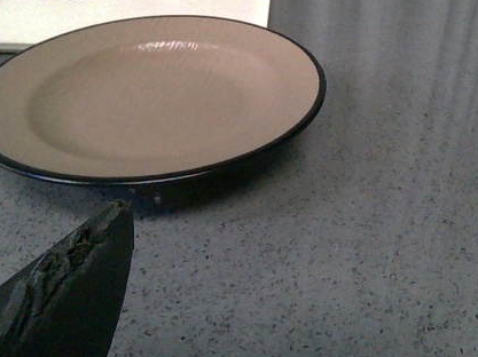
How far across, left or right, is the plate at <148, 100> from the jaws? Left: 3.9 in.
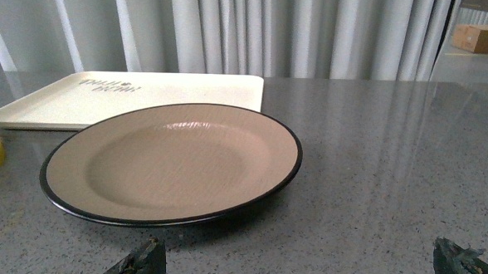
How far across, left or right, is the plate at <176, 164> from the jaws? Left: 3.9 in.
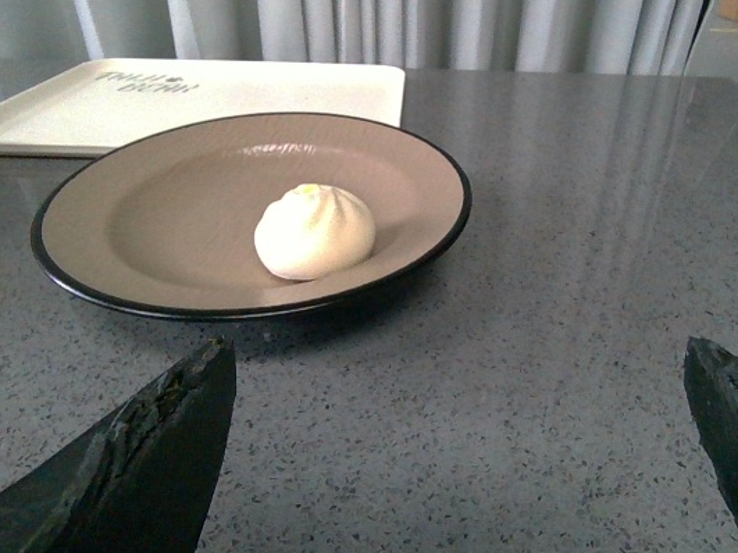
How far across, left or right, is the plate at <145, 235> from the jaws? Left: 5.9 in.
